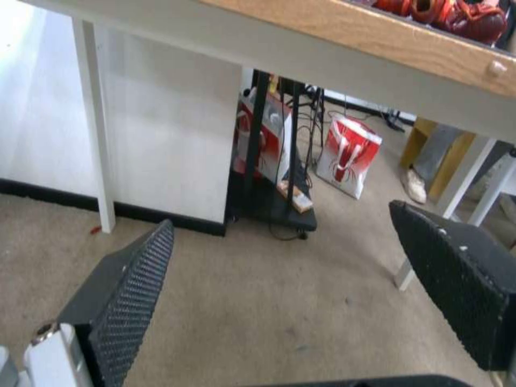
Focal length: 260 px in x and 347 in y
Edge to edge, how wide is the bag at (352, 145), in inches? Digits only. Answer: 10.8
